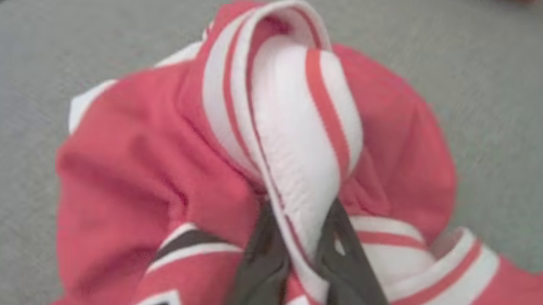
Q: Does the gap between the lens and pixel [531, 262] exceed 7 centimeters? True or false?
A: true
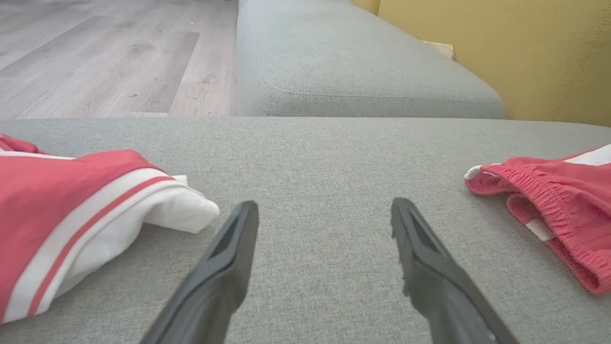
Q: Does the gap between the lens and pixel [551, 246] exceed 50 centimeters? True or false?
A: false
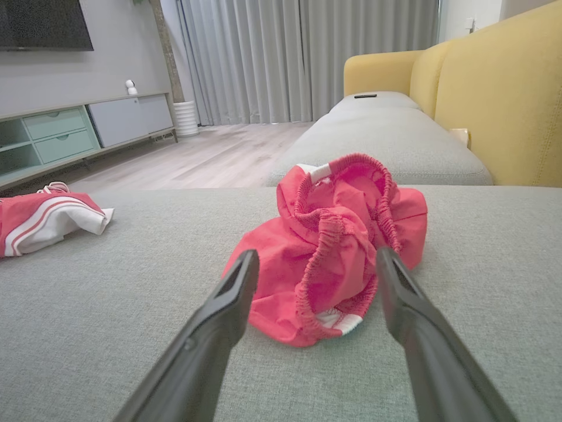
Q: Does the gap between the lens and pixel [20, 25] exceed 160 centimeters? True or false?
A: true
